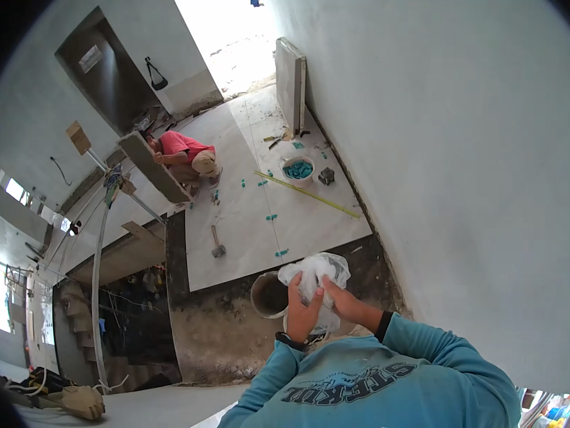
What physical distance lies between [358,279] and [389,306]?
0.279 meters

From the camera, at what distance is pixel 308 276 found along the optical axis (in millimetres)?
459

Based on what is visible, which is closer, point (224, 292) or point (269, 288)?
point (269, 288)

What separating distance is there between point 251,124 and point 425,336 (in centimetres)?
227.0

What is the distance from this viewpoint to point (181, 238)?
1678mm

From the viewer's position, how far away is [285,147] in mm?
1847

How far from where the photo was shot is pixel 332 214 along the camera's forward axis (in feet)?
4.973

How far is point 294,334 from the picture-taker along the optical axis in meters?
0.403

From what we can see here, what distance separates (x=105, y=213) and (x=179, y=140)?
0.743m

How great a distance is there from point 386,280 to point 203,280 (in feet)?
4.193

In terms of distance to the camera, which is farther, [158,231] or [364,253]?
[158,231]

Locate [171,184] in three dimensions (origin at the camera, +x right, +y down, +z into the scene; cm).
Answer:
(-83.2, -22.4, 144.8)

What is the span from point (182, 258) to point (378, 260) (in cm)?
146.7

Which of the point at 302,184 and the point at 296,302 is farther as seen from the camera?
the point at 302,184

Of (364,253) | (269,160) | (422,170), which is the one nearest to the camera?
(422,170)

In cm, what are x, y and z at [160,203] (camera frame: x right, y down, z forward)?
(-126.3, -12.7, 196.6)

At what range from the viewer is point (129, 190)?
1378 mm

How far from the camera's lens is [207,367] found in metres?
1.219

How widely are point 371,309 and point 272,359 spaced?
0.758 ft

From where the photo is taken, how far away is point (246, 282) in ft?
4.766

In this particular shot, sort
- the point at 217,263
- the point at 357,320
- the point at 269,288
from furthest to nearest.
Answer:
the point at 217,263 → the point at 269,288 → the point at 357,320

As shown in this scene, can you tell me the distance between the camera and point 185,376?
1172mm

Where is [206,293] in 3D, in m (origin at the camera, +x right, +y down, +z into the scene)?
(-0.592, 0.579, 1.476)
